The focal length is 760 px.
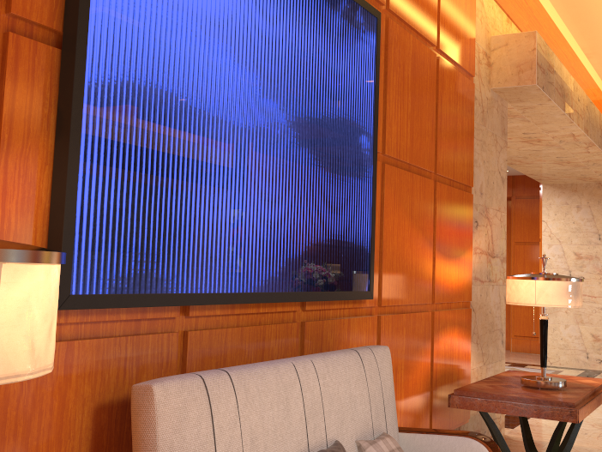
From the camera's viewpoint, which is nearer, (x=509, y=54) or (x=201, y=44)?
(x=201, y=44)

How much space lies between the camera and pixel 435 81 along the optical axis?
184 inches

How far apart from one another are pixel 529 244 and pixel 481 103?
7.88 meters

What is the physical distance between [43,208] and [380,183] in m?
2.22

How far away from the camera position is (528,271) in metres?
13.0

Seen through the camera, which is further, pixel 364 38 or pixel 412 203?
pixel 412 203

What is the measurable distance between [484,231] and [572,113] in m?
2.00

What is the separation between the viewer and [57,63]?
2.08m

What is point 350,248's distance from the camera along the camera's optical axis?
3.54 m

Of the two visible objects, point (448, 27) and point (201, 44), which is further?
point (448, 27)

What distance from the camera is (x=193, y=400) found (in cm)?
220

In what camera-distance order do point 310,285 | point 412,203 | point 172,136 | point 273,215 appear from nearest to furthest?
point 172,136 < point 273,215 < point 310,285 < point 412,203

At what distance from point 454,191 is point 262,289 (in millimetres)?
2458

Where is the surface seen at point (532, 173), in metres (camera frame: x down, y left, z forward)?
(-0.74, -3.26, 10.59)

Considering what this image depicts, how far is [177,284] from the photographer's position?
8.05 feet

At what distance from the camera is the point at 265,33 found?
2897 mm

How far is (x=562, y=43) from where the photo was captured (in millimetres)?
8323

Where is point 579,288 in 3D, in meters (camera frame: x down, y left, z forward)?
(0.37, -1.66, 4.52)

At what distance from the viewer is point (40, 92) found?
80.1 inches

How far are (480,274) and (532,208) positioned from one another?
7.88m

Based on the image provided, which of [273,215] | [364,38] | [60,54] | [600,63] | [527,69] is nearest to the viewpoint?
[60,54]

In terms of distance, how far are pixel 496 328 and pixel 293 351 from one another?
10.7 ft

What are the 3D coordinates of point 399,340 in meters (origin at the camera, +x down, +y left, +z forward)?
(0.62, -0.54, 4.18)
